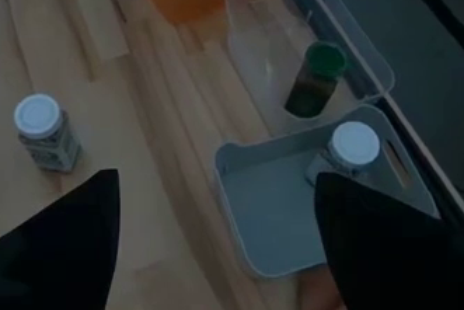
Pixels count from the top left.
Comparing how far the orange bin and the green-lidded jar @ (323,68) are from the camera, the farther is the orange bin.
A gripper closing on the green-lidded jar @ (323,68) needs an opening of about 4.0 cm.
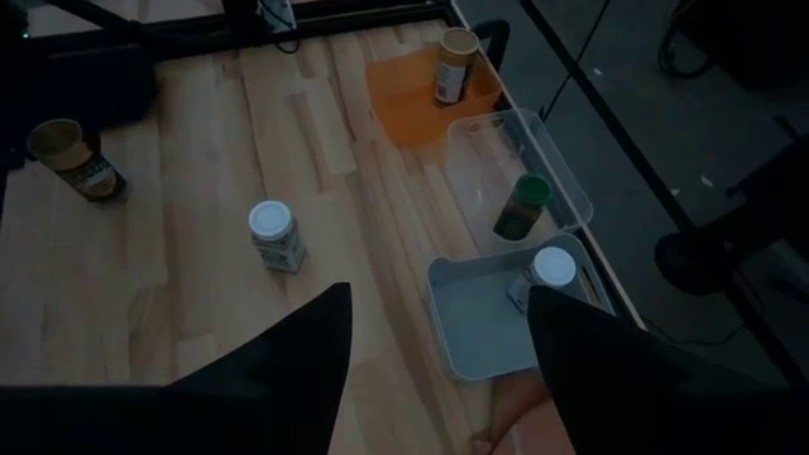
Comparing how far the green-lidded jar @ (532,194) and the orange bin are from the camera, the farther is the orange bin.
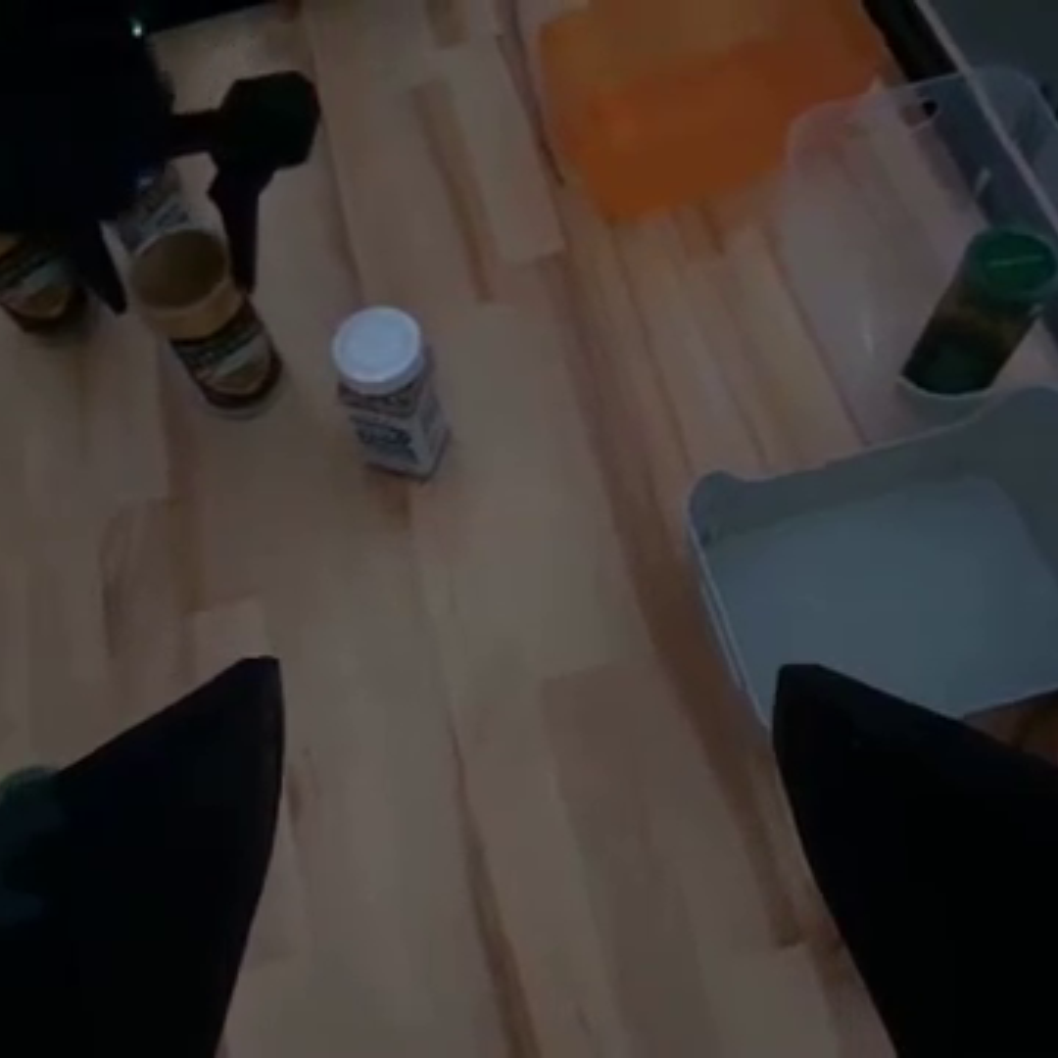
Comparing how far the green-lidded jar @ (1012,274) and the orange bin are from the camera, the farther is the orange bin.
